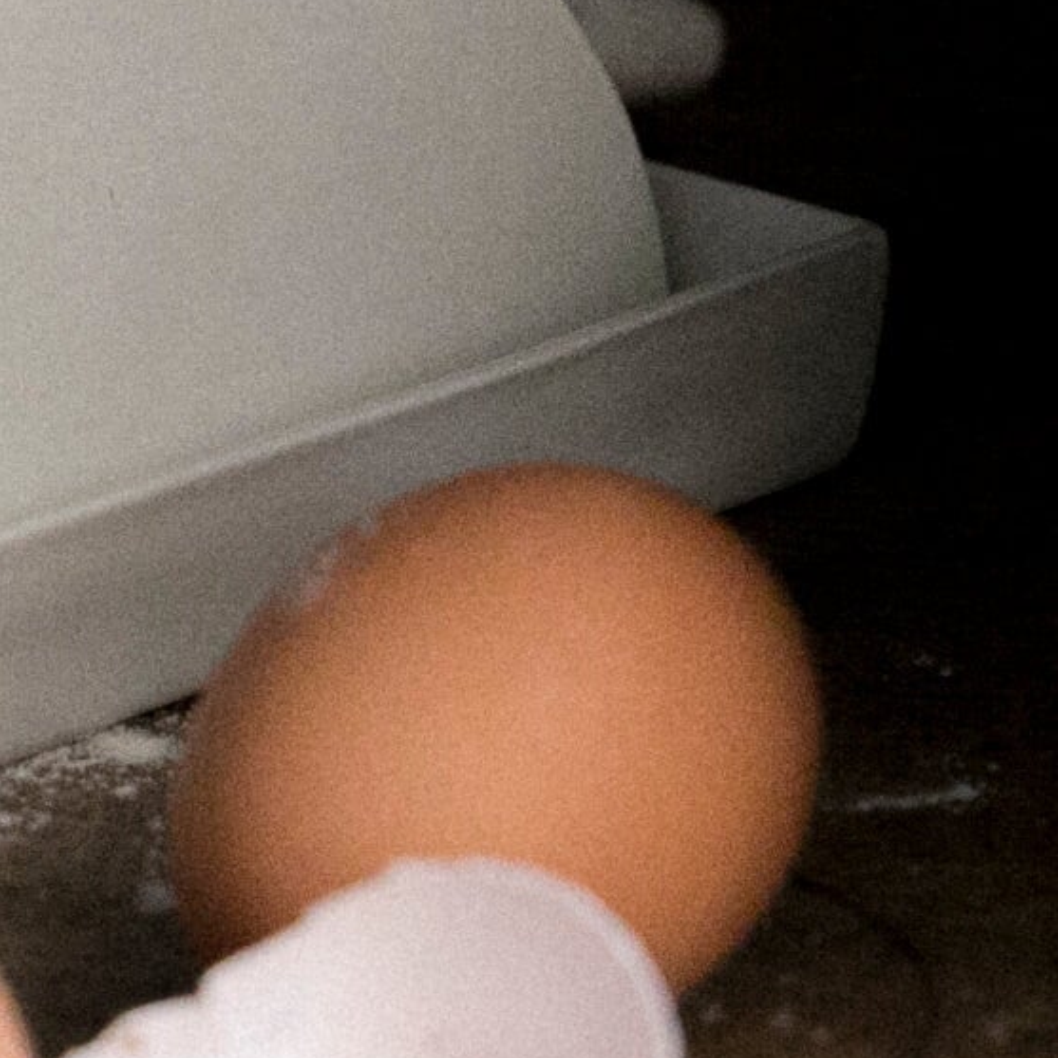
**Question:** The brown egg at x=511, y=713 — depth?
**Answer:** Roughly 19.7 in

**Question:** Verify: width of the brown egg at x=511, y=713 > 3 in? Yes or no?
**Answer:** No

